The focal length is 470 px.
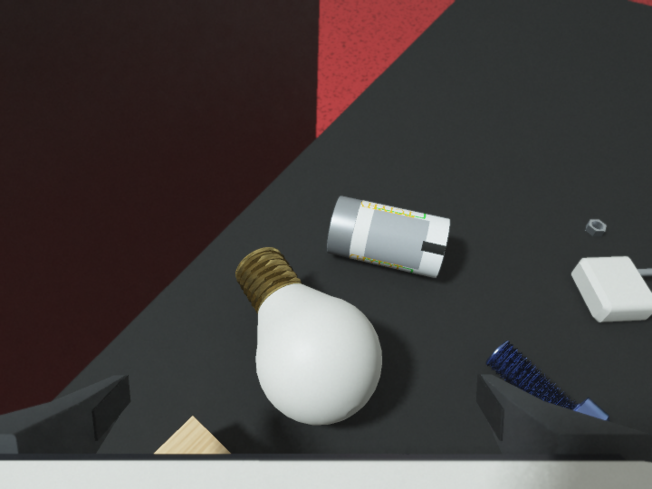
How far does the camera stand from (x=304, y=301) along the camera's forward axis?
192 millimetres

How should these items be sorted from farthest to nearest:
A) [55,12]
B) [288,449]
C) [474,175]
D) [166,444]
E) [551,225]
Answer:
[55,12] > [474,175] > [551,225] > [288,449] > [166,444]

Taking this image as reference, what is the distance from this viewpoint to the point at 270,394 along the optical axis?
18.4 cm

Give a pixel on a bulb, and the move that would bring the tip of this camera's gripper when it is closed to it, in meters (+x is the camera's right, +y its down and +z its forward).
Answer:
(308,343), offset (0.001, -0.006, 0.034)

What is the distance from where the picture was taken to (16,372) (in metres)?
0.506

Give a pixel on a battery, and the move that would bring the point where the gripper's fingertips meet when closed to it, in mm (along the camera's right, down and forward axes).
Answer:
[388,236], offset (39, -47, 101)

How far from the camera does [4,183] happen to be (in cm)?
40.6

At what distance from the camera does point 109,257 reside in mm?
557

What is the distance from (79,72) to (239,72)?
0.243 metres

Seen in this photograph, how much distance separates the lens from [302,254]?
27.0 centimetres

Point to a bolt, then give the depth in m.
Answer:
[535,383], 0.204 m

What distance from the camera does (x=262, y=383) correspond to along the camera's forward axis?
0.187m

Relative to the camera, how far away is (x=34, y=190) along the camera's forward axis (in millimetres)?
434

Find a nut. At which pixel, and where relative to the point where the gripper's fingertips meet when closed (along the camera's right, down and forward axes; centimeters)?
(598, 229), offset (17.2, -5.2, 14.3)

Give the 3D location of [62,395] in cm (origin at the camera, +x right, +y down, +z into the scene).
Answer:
(-11.9, 6.8, 21.1)

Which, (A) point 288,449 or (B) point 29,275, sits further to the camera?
(B) point 29,275

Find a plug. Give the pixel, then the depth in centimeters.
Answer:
(614, 289), 24.1 centimeters

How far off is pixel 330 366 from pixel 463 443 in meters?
0.078

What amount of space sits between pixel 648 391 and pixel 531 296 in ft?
0.222

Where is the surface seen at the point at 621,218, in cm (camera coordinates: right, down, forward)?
(18.8, -1.6, 29.8)

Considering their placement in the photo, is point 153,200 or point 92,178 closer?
point 92,178

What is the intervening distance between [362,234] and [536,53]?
31.2cm
